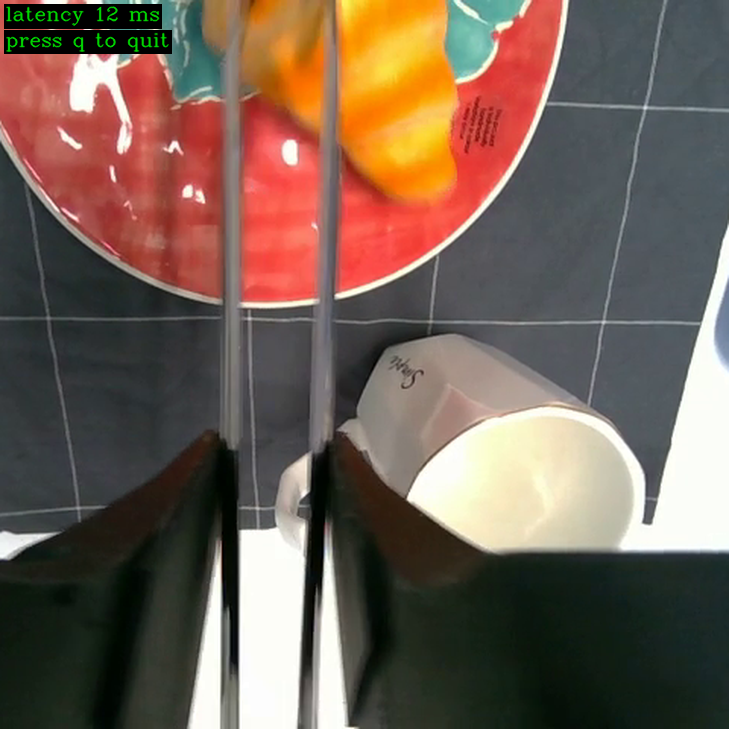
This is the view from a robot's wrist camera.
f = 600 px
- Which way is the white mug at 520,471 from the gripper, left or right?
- Right
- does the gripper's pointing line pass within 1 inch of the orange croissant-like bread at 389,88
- Nope
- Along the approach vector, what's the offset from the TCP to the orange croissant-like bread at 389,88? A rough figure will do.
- Around 4 inches
